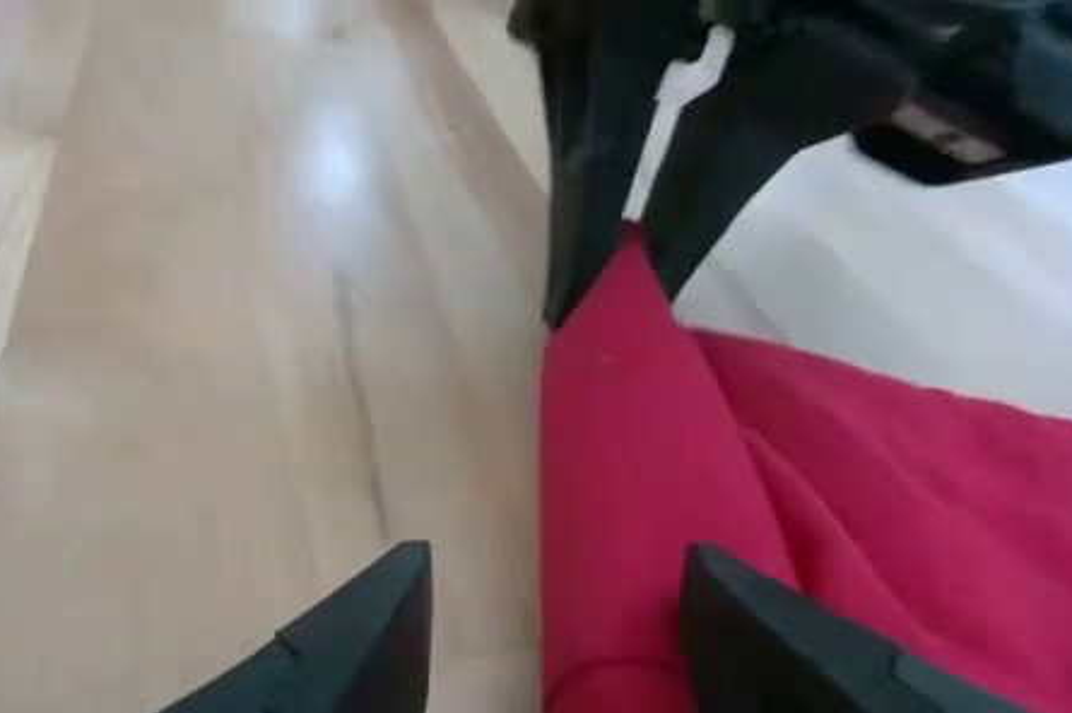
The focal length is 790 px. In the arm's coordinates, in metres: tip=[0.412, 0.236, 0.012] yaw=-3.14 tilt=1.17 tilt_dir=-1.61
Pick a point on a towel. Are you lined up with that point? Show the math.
Towel: pixel (1029, 540)
Spot straight below the gripper: (549, 622)
Gap right in the picture ≈ 0.115 m
Gap up in the picture ≈ 0.043 m
Picture right, in the arm's axes = (cos(yaw), sin(yaw)) = (cos(-3.14), sin(-3.14)) = (-1.000, -0.002)
Picture up, in the arm's axes = (-sin(yaw), cos(yaw)) = (0.002, -1.000)
Move = gap right × picture right + gap up × picture up = 0.115 × (-1.000, -0.002) + 0.043 × (0.002, -1.000) = (-0.115, -0.043) m
Target = tip + move = (0.412, 0.236) + (-0.115, -0.043) = (0.297, 0.193) m
Length of the move = √((-0.115)² + (-0.043)²) = 0.123 m
Lined up (within 0.02 m)? 0.123 ≥ 0.02, so no
